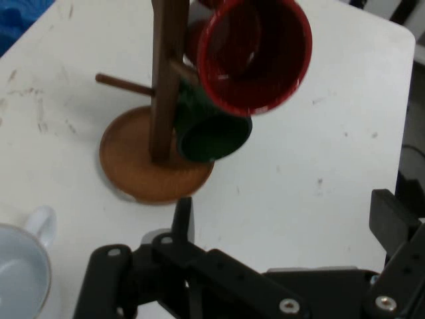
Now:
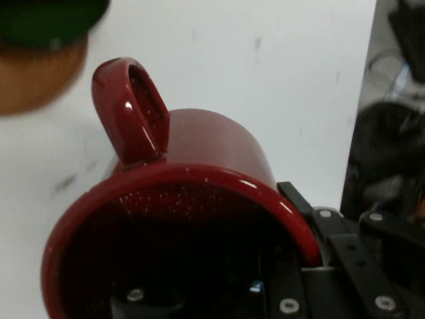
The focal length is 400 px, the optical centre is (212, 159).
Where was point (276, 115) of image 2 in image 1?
[337, 236]
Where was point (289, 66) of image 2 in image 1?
[345, 204]
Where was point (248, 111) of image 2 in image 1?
[318, 230]
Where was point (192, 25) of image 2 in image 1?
[283, 168]
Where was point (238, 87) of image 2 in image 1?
[311, 212]
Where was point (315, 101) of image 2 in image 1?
[363, 231]
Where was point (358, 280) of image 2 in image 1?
on the gripper
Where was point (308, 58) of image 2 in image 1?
[358, 201]
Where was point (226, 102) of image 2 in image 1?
[302, 221]
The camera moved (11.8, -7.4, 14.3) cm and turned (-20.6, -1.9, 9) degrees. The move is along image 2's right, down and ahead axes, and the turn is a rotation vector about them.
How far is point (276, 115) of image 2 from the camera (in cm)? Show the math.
Match in image 1: (337, 236)
Lens distortion: small
Without the rotation = (337, 236) rotated by (20.6, 1.9, -9) degrees = (352, 69)
Shift in x = 352 - 276 = 76 px
Pixels from centre = 352 - 212 = 140 px
Depth = (focal length × move right - pixels from centre × move ahead) / shift = (400 × 11.8 - 140 × 14.3) / 76 = (4720 - 2002) / 76 = 2718 / 76 = 35.8 cm
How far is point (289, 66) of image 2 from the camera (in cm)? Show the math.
Match in image 1: (345, 204)
Lens distortion: small
Without the rotation = (345, 204) rotated by (20.6, 1.9, -9) degrees = (359, 34)
Shift in x = 359 - 289 = 70 px
Pixels from centre = 359 - 212 = 147 px
Depth = (focal length × move right - pixels from centre × move ahead) / shift = (400 × 11.8 - 147 × 14.3) / 70 = (4720 - 2102.1) / 70 = 2617.9 / 70 = 37.4 cm
